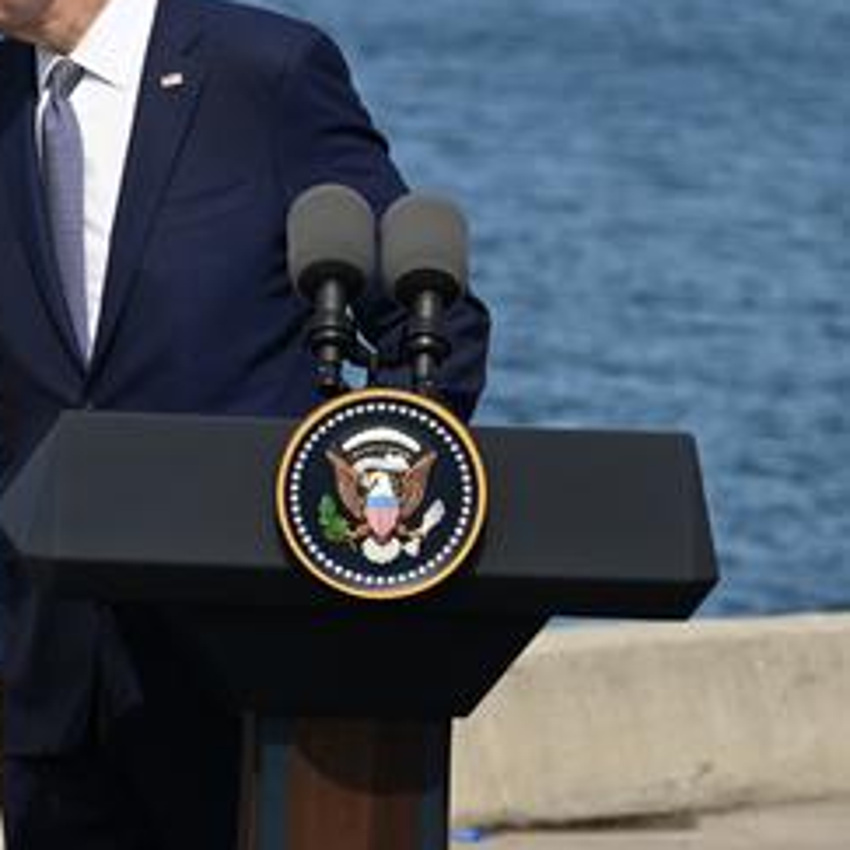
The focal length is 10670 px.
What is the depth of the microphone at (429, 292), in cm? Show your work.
Edges: (424, 192), (424, 393)
Physical size across the line of sight ≈ 24.9 cm
Apparent size = 393 - 192 = 201 px
Depth = focal length · physical size / apparent size = 10670 · 24.9 / 201 = 1321.8 cm
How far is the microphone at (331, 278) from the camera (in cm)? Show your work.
Edges: (331, 184), (331, 397)
Physical size across the line of sight ≈ 26.8 cm
Apparent size = 397 - 184 = 213 px
Depth = focal length · physical size / apparent size = 10670 · 26.8 / 213 = 1342.5 cm
